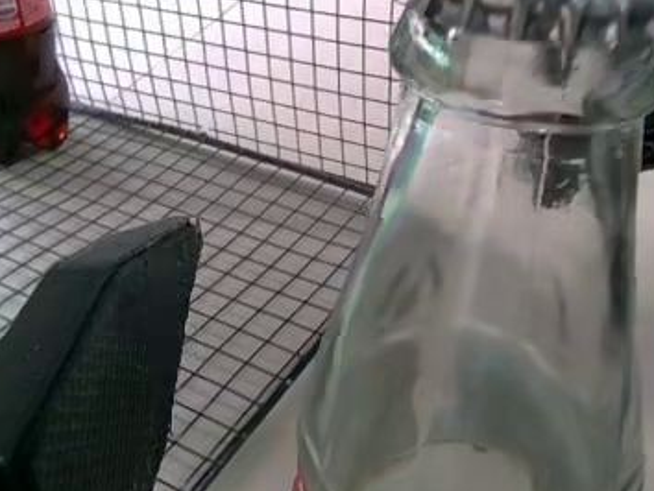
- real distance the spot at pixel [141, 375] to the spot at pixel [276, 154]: 32.3 cm.
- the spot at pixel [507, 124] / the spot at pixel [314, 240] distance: 25.3 cm.
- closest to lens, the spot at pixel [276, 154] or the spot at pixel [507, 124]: The spot at pixel [507, 124].
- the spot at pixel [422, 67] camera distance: 8.6 cm.
